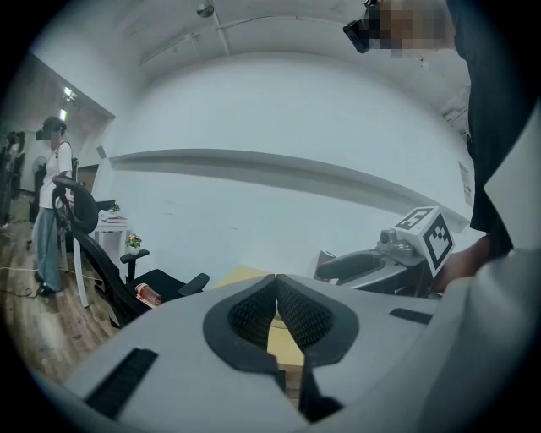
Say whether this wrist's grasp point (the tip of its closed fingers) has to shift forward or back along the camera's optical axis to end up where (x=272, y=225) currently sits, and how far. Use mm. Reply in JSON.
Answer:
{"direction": "forward", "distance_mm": 745}

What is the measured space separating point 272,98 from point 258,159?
1.757 feet

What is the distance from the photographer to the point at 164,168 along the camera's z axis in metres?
0.963

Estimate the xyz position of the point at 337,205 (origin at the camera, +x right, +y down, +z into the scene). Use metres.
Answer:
(0.462, -0.064, 0.841)

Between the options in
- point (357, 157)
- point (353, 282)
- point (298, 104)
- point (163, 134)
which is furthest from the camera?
point (163, 134)

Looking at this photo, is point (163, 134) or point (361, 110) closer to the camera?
point (361, 110)

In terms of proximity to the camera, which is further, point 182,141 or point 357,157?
point 182,141

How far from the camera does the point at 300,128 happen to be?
74.4 centimetres

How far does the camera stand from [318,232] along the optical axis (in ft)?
2.726

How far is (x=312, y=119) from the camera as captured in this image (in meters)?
0.747

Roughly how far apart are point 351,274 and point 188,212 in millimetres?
1068

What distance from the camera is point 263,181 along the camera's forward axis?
35.03 inches

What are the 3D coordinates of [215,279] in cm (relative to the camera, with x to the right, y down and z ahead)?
(-41.2, 47.5, 83.7)

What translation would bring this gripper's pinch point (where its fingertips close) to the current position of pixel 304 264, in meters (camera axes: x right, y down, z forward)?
(0.212, 0.279, 0.704)

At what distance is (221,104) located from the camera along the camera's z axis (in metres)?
0.819

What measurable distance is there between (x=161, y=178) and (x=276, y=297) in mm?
1407

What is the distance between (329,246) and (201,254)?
3.018 ft

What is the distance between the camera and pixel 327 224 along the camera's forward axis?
832mm

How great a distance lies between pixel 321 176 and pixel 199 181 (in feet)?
3.089

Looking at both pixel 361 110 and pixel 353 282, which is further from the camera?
pixel 361 110

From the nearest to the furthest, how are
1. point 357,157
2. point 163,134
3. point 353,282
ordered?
1. point 353,282
2. point 357,157
3. point 163,134

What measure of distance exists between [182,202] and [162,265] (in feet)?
1.931

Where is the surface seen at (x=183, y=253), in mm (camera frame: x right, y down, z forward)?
(-695, 302, 868)

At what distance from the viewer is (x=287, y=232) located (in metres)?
0.844

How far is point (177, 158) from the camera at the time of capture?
0.960 metres

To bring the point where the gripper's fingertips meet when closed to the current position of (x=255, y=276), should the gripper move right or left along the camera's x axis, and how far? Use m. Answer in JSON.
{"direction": "left", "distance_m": 0.107}

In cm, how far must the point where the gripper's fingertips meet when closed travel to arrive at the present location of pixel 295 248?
75.4
